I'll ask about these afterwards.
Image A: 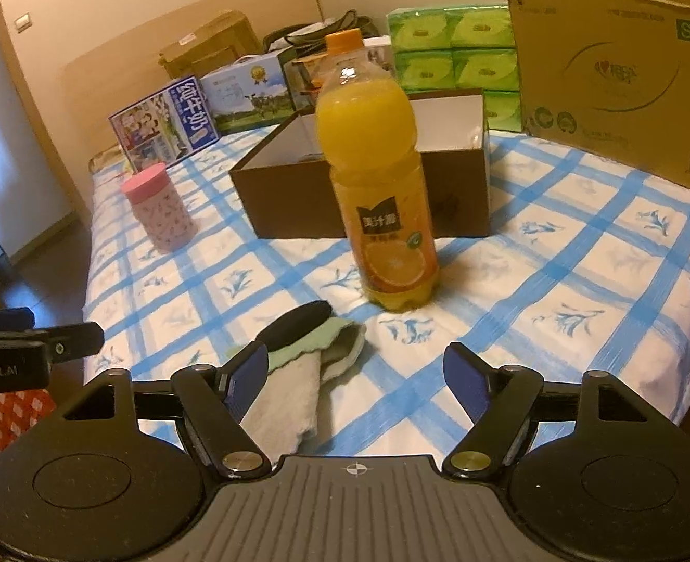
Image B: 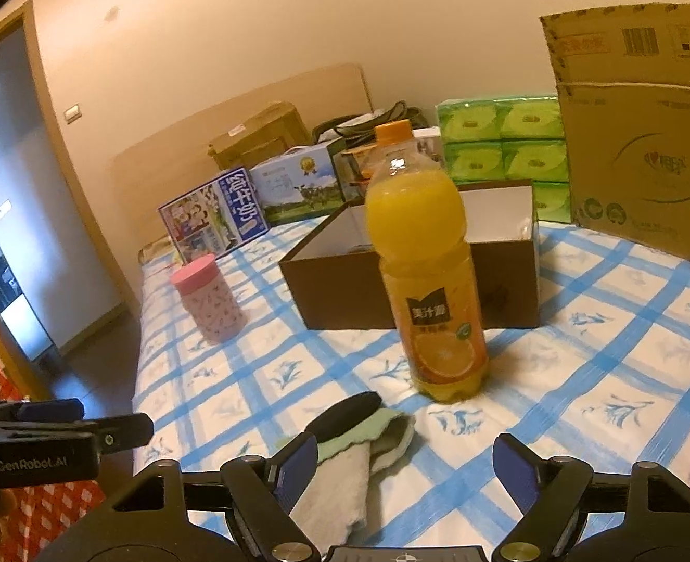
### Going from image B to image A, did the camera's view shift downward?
yes

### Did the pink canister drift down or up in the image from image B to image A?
up

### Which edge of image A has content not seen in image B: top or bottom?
bottom

